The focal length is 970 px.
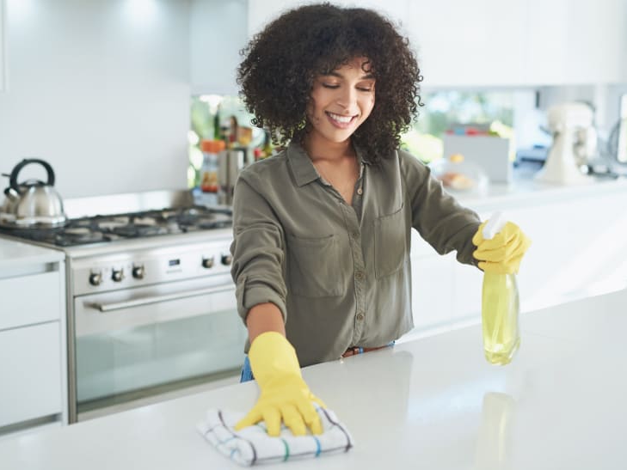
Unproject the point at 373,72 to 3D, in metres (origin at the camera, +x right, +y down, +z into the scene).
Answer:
(0.11, -0.30, 1.79)

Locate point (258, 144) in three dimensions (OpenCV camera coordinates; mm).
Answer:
(-215, -352, 3806)

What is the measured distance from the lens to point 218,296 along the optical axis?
3028 millimetres

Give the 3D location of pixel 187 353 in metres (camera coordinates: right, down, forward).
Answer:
(-0.39, 0.37, 3.03)

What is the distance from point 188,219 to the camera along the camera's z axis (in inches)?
127

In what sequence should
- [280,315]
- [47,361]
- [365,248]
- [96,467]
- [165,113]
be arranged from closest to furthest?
[96,467] < [280,315] < [365,248] < [47,361] < [165,113]

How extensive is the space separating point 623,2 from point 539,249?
4.75 ft

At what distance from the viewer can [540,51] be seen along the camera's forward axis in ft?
14.0

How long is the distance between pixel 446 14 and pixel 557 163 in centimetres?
90

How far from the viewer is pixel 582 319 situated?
6.63 feet

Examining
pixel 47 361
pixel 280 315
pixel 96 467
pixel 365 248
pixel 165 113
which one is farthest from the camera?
pixel 165 113

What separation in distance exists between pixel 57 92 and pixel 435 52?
147 centimetres

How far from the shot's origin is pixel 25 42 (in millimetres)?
3214

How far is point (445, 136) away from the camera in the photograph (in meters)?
4.40

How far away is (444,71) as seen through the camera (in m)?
3.90

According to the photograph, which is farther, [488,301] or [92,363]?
[92,363]

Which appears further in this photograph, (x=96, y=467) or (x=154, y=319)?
(x=154, y=319)

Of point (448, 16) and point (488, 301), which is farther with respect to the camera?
point (448, 16)

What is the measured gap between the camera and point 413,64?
6.25 ft

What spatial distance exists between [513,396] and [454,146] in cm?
293

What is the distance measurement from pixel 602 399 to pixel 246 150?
2266 millimetres

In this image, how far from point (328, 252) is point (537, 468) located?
681 mm

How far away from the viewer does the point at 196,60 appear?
11.8ft
